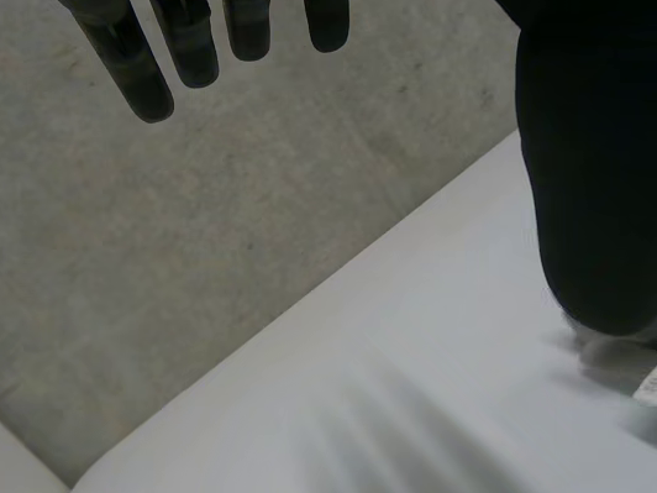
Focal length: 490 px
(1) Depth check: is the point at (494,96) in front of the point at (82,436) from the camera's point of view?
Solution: no
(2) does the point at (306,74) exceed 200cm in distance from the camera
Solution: no
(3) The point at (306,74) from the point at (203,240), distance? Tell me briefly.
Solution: Around 26.2cm, point to point.
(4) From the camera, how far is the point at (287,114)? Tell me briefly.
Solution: It's roughly 65.1cm from the lens.
